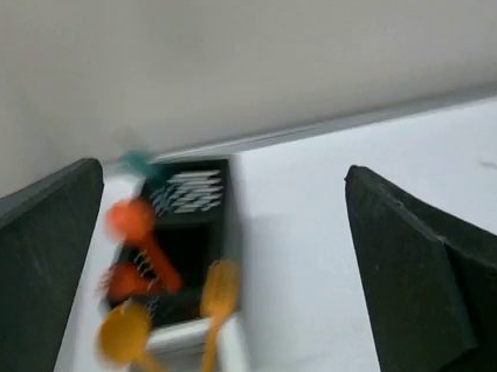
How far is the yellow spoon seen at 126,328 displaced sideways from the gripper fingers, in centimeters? 7.8 cm to the left
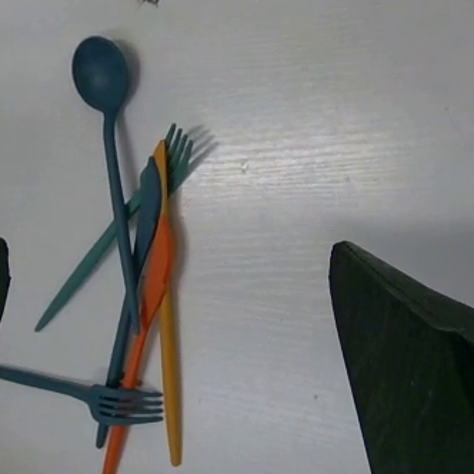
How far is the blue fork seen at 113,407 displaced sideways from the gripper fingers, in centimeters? 3.9 cm to the left
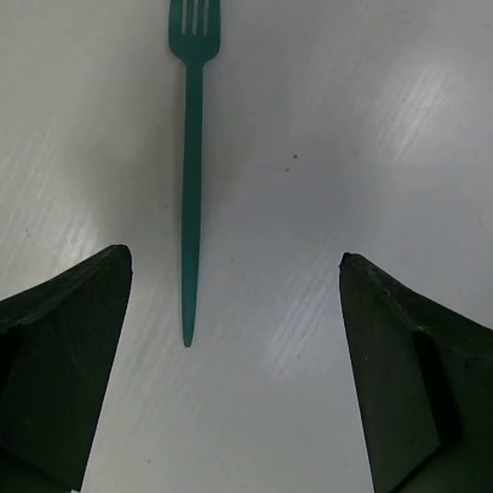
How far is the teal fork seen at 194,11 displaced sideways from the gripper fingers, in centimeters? 2.0 cm to the left
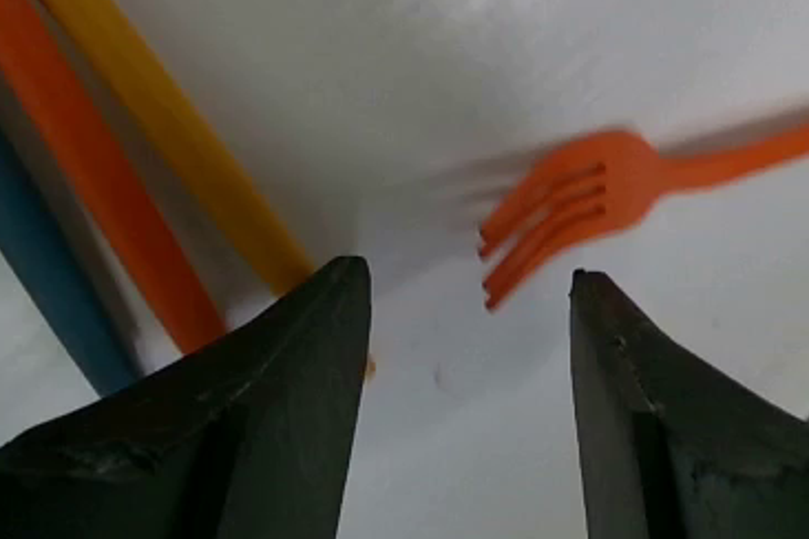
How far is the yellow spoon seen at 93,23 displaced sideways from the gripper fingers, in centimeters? 4.9 cm to the left
